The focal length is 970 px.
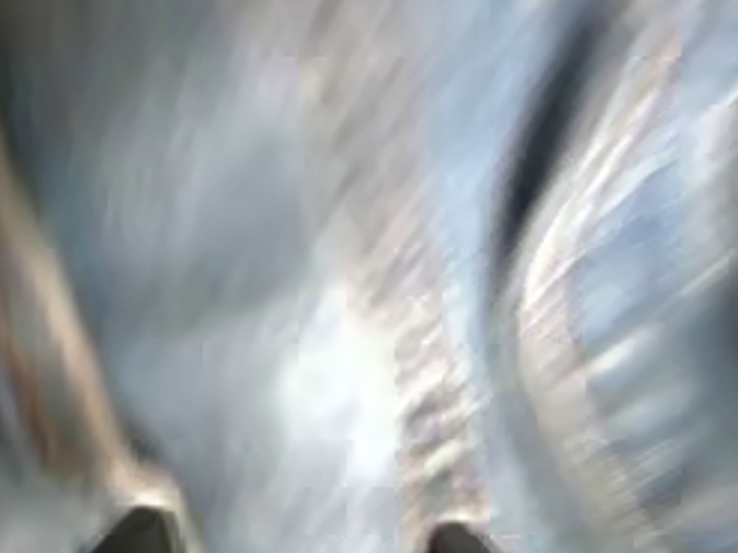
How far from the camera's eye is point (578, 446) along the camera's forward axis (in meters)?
0.212

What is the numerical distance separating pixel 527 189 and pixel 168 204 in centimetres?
6.8

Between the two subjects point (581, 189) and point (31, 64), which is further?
point (581, 189)

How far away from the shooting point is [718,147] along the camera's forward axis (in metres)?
0.198

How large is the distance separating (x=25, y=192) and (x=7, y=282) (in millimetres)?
16

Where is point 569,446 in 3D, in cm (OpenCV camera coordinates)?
(4.2, 3.6, 21.1)

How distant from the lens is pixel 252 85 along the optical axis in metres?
0.162

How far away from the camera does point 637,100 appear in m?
0.188

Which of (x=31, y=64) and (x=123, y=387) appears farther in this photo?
(x=123, y=387)

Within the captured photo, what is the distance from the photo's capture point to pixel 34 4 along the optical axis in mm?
146

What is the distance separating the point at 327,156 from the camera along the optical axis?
17.1cm

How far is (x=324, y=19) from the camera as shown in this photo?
0.532 ft

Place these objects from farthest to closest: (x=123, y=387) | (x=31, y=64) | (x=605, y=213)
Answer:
1. (x=605, y=213)
2. (x=123, y=387)
3. (x=31, y=64)

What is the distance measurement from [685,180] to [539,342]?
0.044 m

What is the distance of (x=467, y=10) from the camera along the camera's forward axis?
0.170m

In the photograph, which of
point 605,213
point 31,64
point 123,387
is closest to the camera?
point 31,64

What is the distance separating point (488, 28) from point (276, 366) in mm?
73

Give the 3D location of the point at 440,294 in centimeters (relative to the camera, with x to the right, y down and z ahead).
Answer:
(1.3, 0.3, 18.8)

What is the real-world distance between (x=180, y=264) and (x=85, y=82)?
0.117ft

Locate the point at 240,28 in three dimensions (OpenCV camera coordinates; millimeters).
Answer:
(-21, -41, 158)

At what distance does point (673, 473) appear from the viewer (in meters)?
0.223

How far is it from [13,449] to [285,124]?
75 mm

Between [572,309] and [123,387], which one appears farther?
[572,309]
